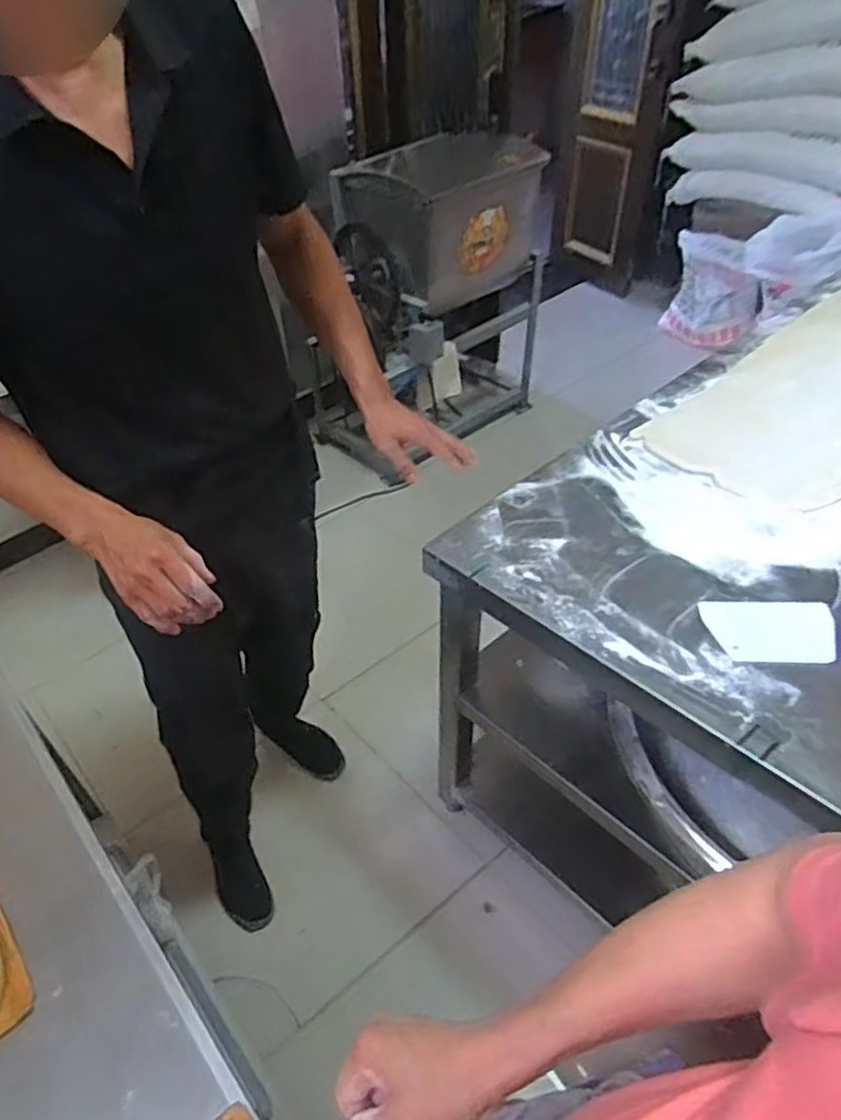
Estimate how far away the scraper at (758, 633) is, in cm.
86.8
